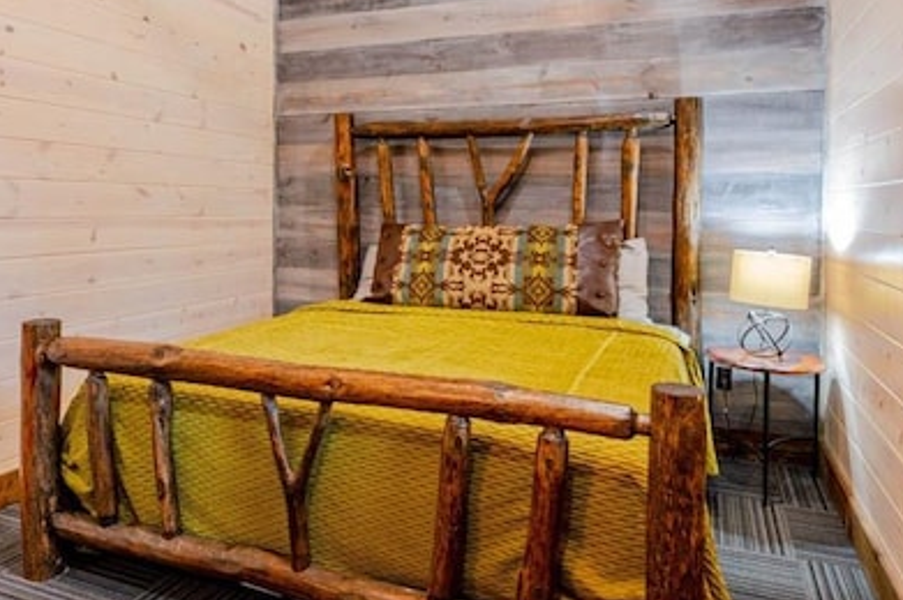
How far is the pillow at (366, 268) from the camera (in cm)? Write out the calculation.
Edge pixels: (377, 242), (360, 301)
True size: about 27.7 cm
Size in pixels = sqrt((377 - 360)^2 + (301 - 242)^2) = 61 px
Focal length: about 720 px
Depth = focal length * true size / size in pixels = 720 * 27.7 / 61 = 327.0 cm
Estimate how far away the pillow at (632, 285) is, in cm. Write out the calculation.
Edge pixels: (633, 237), (636, 321)
True size: about 33.1 cm
Size in pixels = sqrt((636 - 633)^2 + (321 - 237)^2) = 84 px
Depth = focal length * true size / size in pixels = 720 * 33.1 / 84 = 283.7 cm
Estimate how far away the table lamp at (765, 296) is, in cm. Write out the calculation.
Edge pixels: (770, 250), (770, 356)
True size: about 37.1 cm
Size in pixels = 356 - 250 = 106 px
Depth = focal length * true size / size in pixels = 720 * 37.1 / 106 = 252.0 cm
